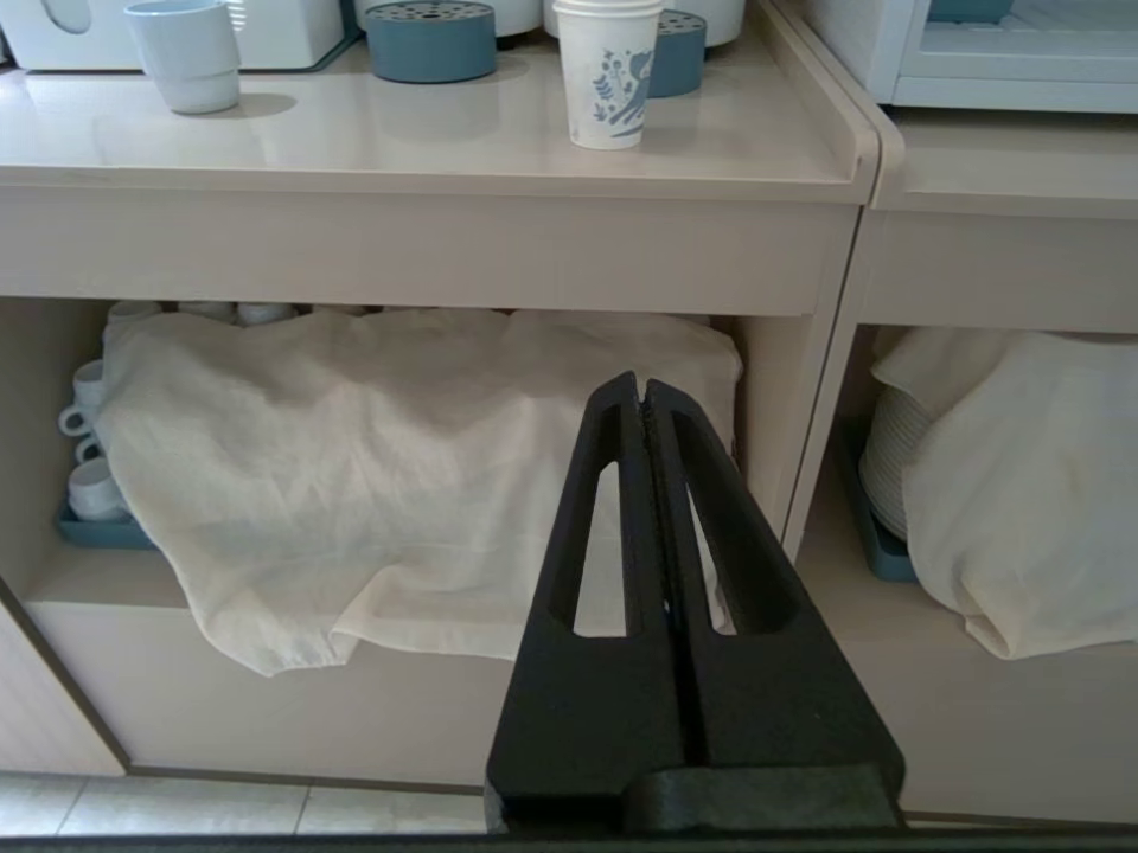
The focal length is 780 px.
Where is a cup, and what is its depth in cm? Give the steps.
Pixel: (613, 104)
Endpoints: (563, 75), (649, 75)
Span in pixels = 649 - 563 = 86 px
Real span: about 5.8 cm
Distance = focal length * real span / span in pixels = 780 * 5.8 / 86 = 52.6 cm
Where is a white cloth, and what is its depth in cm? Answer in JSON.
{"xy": [339, 446], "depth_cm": 80.8}
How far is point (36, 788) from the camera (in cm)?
107.4
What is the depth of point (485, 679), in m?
0.883
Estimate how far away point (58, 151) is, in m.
0.550
